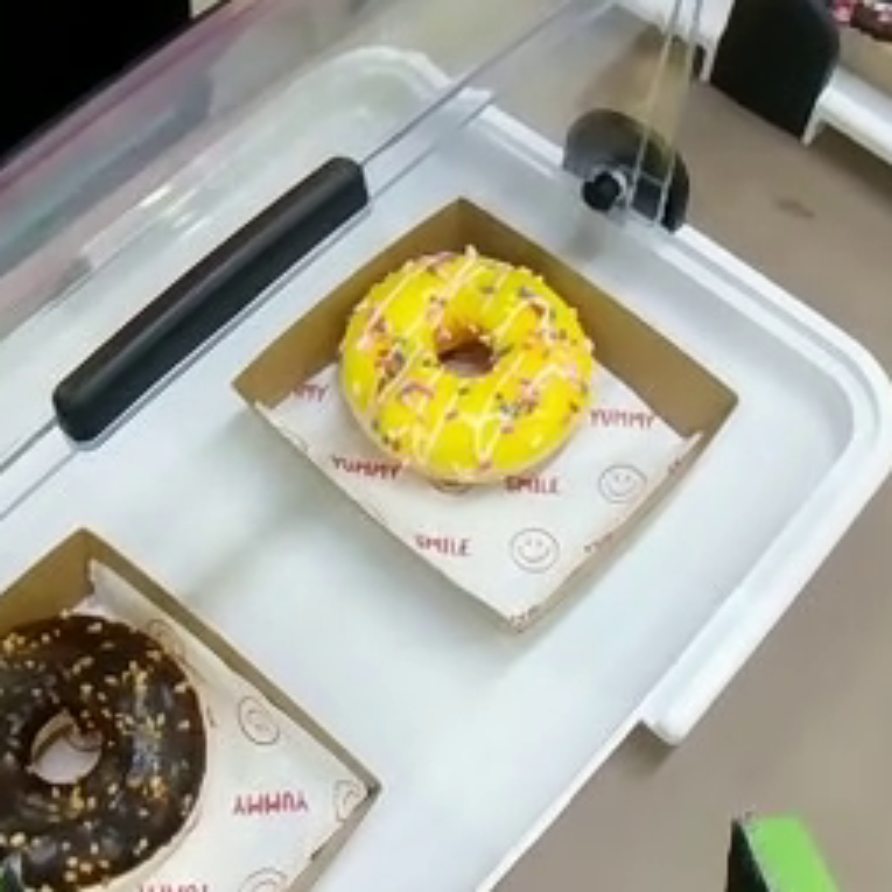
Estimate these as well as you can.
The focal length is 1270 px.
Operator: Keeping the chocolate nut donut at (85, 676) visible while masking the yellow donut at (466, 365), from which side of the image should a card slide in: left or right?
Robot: right
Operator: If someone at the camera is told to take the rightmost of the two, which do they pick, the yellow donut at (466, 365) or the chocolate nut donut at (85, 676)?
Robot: the yellow donut
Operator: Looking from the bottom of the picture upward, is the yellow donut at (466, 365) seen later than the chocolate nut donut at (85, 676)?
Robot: yes
